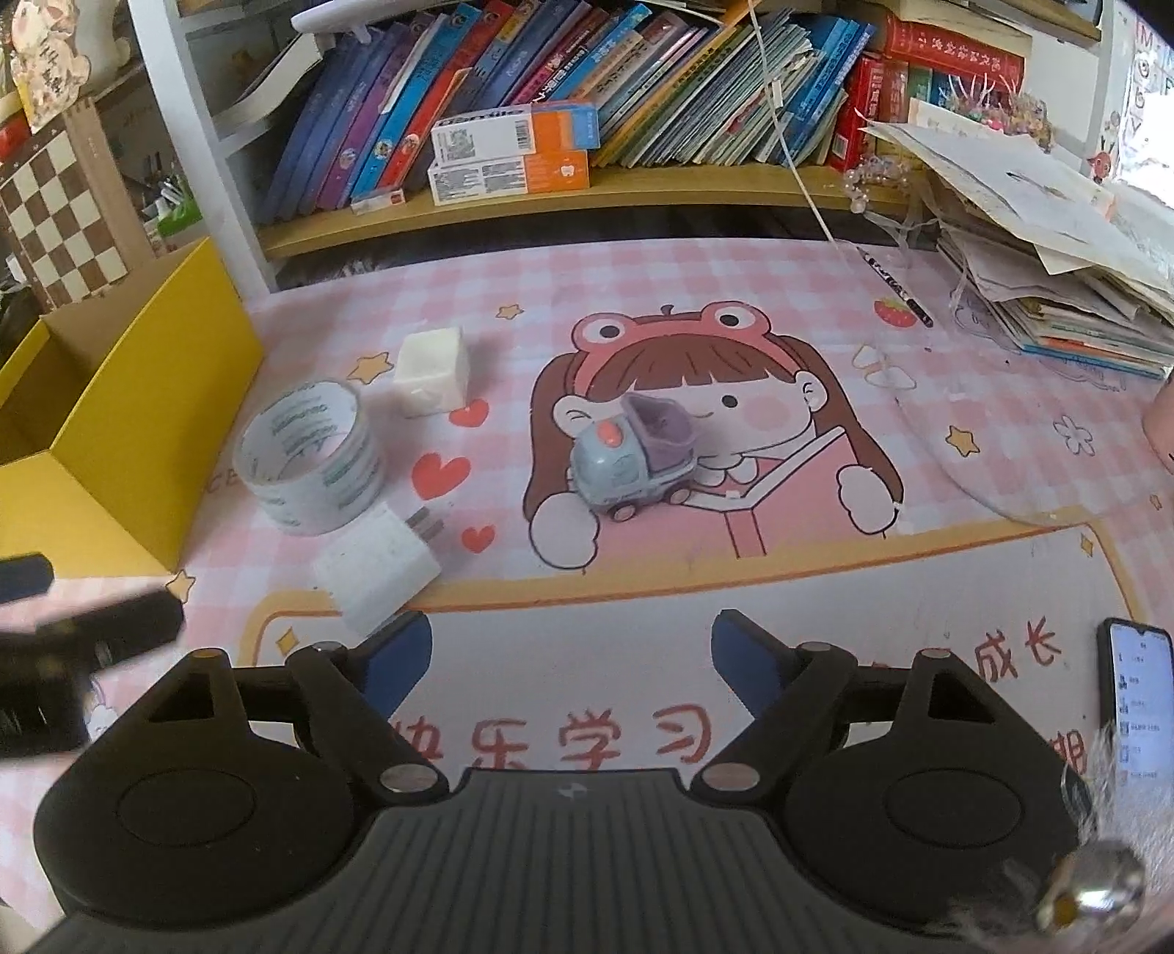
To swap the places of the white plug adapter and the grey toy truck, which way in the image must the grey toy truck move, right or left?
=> left
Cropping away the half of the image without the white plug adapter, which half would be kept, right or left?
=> left
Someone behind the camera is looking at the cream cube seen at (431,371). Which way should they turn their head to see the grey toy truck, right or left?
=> right
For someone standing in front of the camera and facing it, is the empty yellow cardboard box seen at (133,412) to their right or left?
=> right
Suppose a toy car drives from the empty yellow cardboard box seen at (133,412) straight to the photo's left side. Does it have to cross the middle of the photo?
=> no
